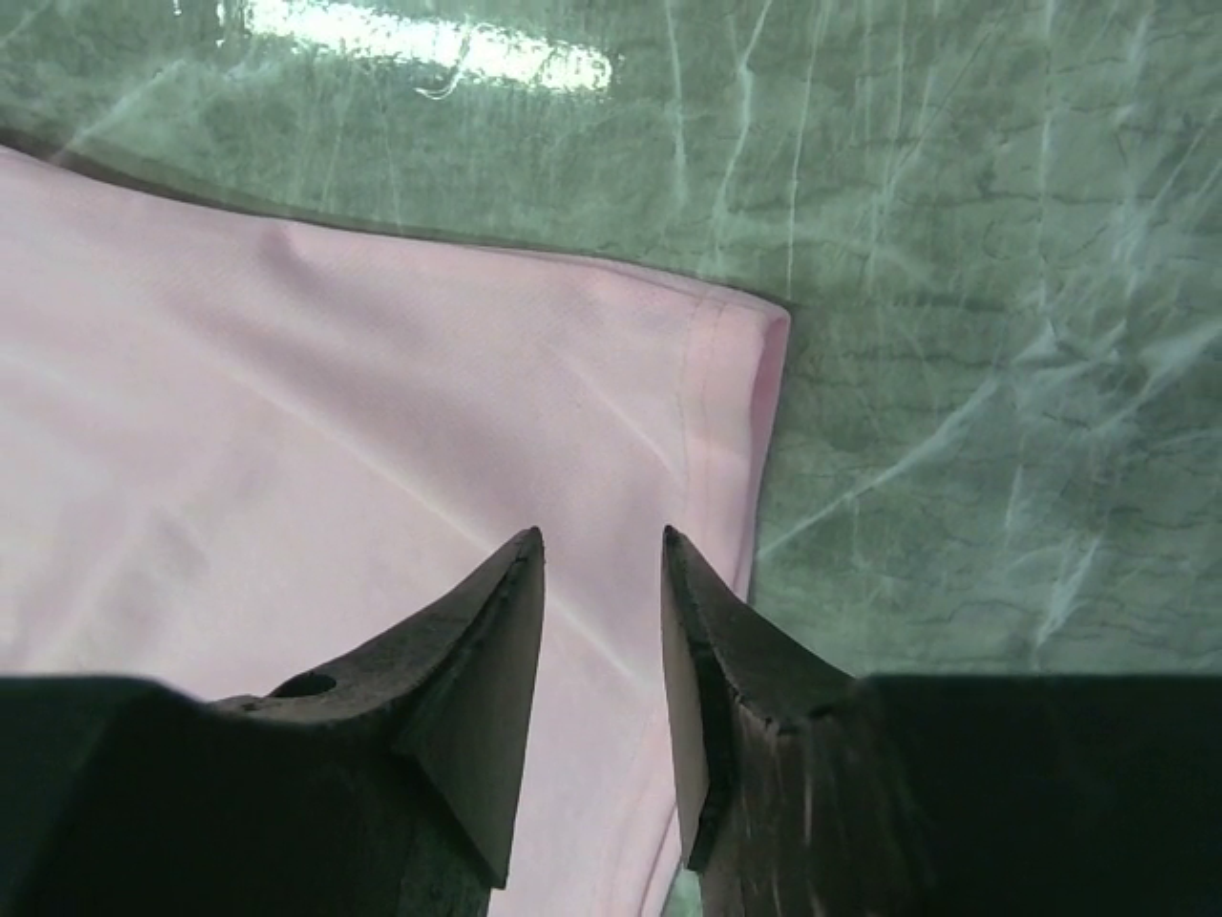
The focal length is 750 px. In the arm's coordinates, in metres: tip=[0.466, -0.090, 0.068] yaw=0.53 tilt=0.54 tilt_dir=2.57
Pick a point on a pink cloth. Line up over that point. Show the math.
Pink cloth: pixel (277, 428)
Spot straight below the gripper: (660, 452)
Offset right in the image: about -0.120 m
Offset up in the image: about -0.005 m (as if seen from straight overhead; perspective puts the point's pixel above the landing spot)
Image right, in the arm's axes = (cos(yaw), sin(yaw)) = (cos(0.53), sin(0.53)) = (0.863, 0.506)
Image up, in the arm's axes = (-sin(yaw), cos(yaw)) = (-0.506, 0.863)
Move = offset right * image right + offset up * image up = -0.120 * (0.863, 0.506) + (-0.005) * (-0.506, 0.863) = (-0.101, -0.065) m
Target = tip + move = (0.466, -0.090) + (-0.101, -0.065) = (0.365, -0.155) m
Distance to move = sqrt((-0.101)^2 + (-0.065)^2) = 0.120 m
Lined up before moving (within 0.02 m)? 0.120 >= 0.02, so no
